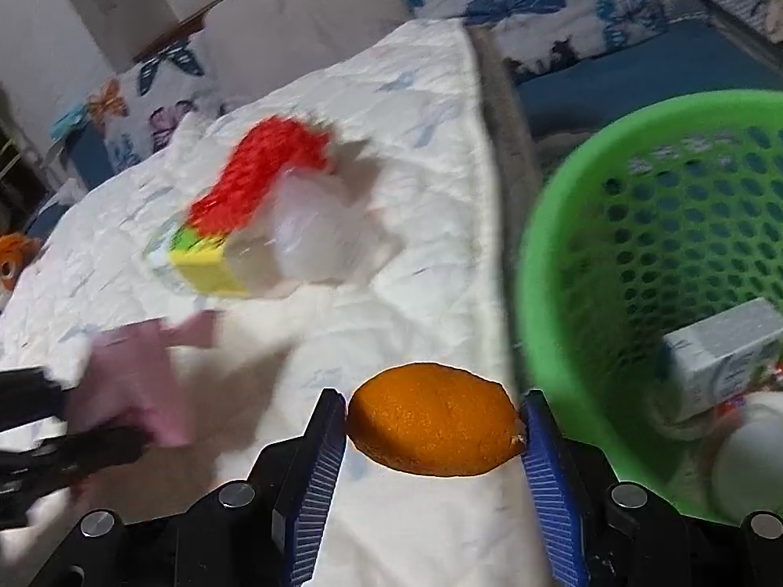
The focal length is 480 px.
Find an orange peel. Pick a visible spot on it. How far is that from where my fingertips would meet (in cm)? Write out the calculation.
Where the fingertips would meet: pixel (435, 413), depth: about 12.9 cm
Orange peel: pixel (433, 429), depth: about 11.0 cm
Ahead = object depth - fingertip depth = 11.0 - 12.9 = -1.9 cm
Right of the fingertips: about -0.1 cm
Down from the fingertips: about -0.1 cm
Distance = sqrt(ahead^2 + right^2 + down^2) = sqrt((-1.9)^2 + (-0.1)^2 + (-0.1)^2) = 1.9 cm
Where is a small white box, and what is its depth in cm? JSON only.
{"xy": [727, 359], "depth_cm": 30.2}
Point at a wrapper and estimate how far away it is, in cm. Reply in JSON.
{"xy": [145, 378], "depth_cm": 18.9}
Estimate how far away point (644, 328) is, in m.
0.364
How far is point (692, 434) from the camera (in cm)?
32.7
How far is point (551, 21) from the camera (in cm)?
97.0
